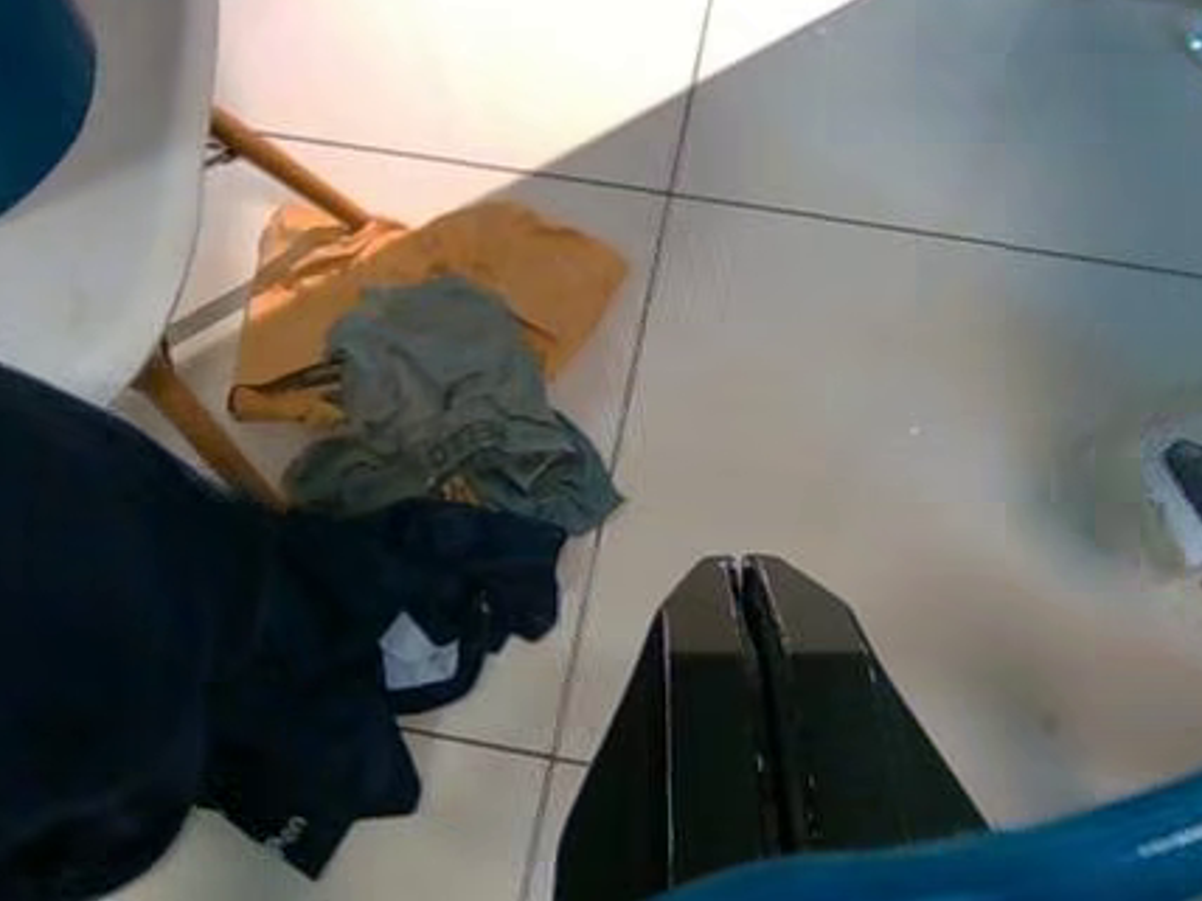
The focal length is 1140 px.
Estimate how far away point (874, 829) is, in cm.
7.2
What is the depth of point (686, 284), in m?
1.06
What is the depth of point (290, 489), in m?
0.97
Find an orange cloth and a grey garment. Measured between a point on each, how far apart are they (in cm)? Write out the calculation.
Orange cloth: at (554, 276), depth ≈ 105.6 cm
Grey garment: at (442, 385), depth ≈ 98.8 cm
Gap across the image ≈ 13.9 cm
Depth gap = 105.6 - 98.8 = 6.8 cm
Total distance = sqrt(gap across the image^2 + depth gap^2) = sqrt(13.9^2 + 6.8^2) = 15.5 cm
